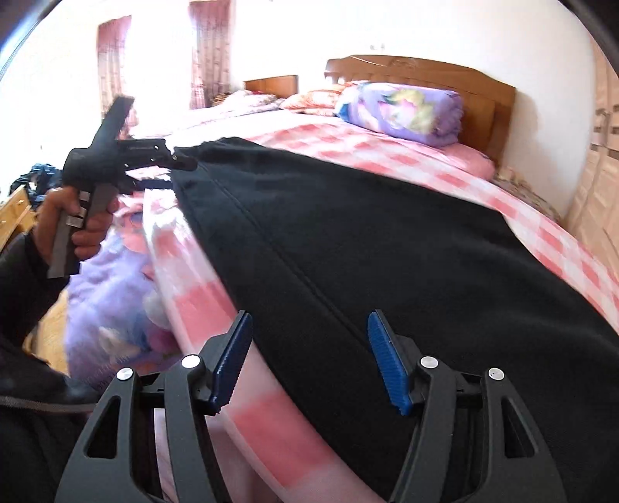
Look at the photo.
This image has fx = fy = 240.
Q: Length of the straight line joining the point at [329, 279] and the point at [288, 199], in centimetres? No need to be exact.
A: About 15 centimetres, straight-line.
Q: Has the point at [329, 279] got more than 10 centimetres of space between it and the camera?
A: Yes
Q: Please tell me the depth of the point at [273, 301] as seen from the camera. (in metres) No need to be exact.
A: Roughly 0.19 metres from the viewpoint.
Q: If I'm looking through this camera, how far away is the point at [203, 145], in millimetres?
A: Its depth is about 460 millimetres.
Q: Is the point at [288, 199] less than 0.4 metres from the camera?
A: Yes
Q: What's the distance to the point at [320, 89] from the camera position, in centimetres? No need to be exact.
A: I'd estimate 152 centimetres.
